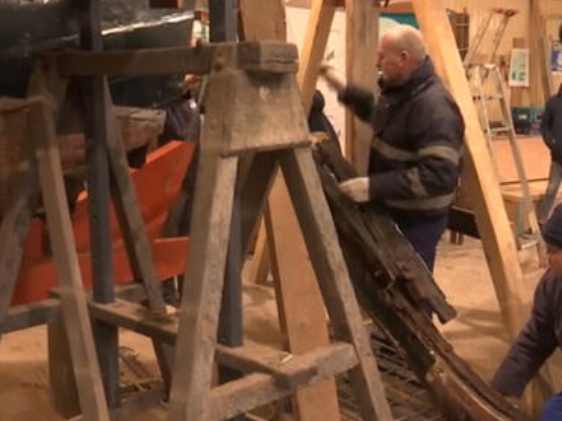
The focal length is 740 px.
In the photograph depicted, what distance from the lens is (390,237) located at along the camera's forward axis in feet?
8.81

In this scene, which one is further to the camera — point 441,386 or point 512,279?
point 512,279

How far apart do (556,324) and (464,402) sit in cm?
40

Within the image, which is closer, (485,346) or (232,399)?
(232,399)

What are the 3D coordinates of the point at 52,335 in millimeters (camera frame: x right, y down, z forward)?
(-888, 491, 2962)

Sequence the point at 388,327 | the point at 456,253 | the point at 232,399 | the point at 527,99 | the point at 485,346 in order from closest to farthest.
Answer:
1. the point at 232,399
2. the point at 388,327
3. the point at 485,346
4. the point at 456,253
5. the point at 527,99

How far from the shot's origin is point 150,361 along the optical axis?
3.48 meters

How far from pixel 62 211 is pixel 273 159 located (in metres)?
0.59

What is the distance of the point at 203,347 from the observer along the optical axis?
147 cm

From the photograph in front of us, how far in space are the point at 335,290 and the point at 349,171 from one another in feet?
4.16

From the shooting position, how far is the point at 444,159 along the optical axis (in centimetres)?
267

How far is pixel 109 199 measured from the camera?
2290 mm

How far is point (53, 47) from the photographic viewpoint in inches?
92.5

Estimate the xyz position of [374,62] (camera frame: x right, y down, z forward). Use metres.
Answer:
(0.40, -0.63, 3.17)

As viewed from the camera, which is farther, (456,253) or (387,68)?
(456,253)

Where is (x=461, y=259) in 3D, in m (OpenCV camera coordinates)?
(1.34, 0.36, 5.39)

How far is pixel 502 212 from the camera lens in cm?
289

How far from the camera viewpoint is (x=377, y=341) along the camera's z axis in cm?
304

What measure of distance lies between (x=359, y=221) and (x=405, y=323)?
40 cm

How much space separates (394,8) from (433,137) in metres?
2.25

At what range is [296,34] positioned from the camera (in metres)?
5.65

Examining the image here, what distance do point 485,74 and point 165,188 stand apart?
15.4ft

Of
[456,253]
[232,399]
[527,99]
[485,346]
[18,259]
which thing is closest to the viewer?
[232,399]
